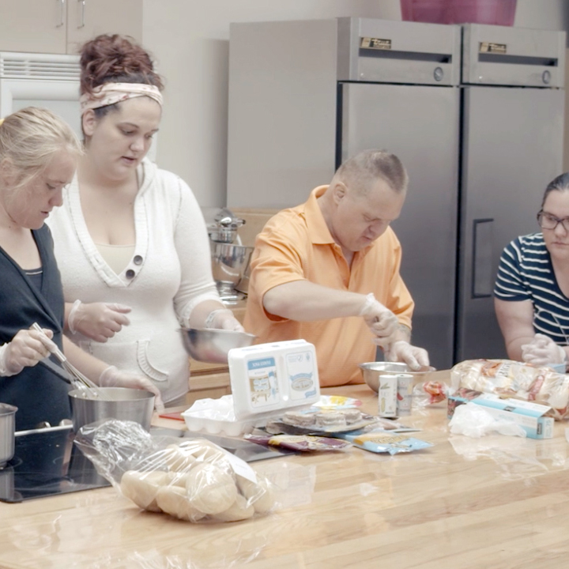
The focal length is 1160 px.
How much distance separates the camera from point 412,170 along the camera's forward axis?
430cm

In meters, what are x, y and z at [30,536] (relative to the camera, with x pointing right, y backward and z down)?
(-0.33, -1.52, 0.33)

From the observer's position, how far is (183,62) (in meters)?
4.52

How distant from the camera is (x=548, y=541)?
1.59 metres

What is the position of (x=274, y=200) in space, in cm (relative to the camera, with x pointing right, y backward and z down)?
(-4, -438, -32)

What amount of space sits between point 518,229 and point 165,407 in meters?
2.44

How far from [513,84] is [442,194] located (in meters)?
0.57

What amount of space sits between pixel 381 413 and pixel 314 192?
78 cm

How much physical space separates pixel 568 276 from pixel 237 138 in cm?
173

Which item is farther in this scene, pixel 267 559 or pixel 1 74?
pixel 1 74

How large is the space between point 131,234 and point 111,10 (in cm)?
155

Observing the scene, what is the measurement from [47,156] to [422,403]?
1004 millimetres

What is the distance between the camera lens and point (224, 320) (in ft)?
8.44

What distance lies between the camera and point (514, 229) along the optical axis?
4665 mm

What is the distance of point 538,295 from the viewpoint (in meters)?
3.20

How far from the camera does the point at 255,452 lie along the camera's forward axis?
6.66 feet

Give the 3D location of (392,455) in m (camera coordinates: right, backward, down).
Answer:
(0.19, -2.08, 0.31)

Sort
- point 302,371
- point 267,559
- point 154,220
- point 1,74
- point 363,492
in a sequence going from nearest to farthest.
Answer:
1. point 267,559
2. point 363,492
3. point 302,371
4. point 154,220
5. point 1,74

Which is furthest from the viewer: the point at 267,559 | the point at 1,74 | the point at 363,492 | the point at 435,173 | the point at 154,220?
the point at 435,173

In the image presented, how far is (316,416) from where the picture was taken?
2.21m

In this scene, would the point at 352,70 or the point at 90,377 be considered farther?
the point at 352,70

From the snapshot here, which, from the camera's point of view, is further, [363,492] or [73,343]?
[73,343]

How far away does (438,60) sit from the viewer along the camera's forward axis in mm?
4389
